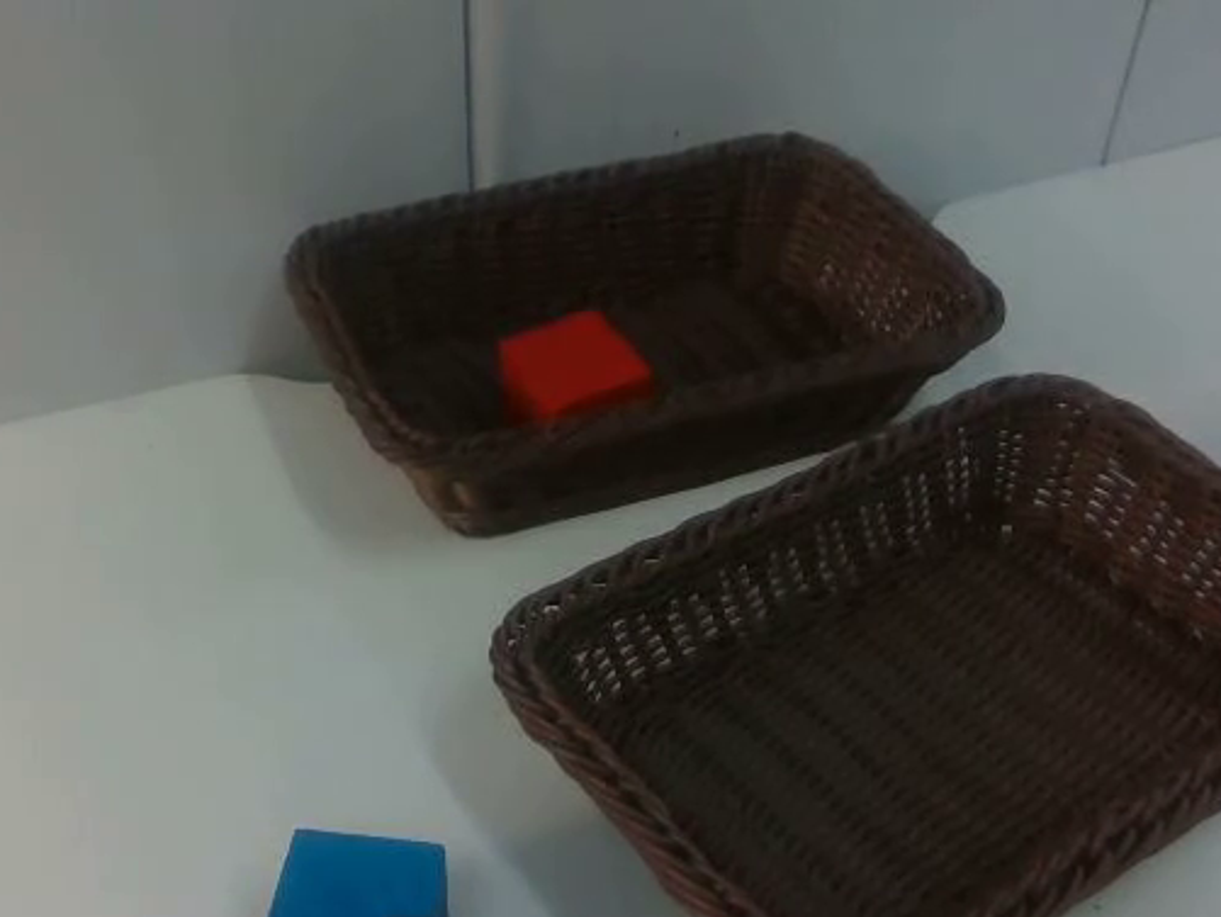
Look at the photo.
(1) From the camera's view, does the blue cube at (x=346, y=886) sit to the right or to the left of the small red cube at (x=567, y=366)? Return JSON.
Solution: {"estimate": "left"}
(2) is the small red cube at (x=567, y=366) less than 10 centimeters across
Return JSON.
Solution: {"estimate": true}
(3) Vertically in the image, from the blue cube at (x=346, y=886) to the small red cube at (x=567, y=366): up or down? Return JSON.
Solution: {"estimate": "up"}
